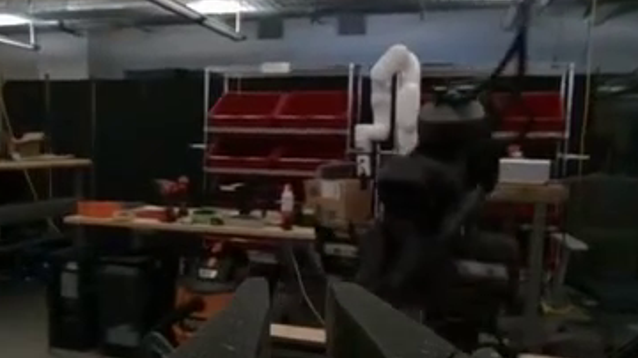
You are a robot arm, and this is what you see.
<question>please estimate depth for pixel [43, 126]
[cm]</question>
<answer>427</answer>
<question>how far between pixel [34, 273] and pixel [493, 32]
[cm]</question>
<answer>404</answer>
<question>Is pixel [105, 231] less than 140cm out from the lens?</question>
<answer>no</answer>
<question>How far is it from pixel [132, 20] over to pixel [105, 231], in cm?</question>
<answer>252</answer>
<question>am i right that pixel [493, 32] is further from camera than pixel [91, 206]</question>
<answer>yes</answer>
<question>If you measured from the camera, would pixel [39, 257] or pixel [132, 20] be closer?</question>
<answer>pixel [39, 257]</answer>
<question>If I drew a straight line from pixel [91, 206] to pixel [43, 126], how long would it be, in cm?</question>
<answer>138</answer>
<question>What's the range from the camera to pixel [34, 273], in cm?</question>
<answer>399</answer>
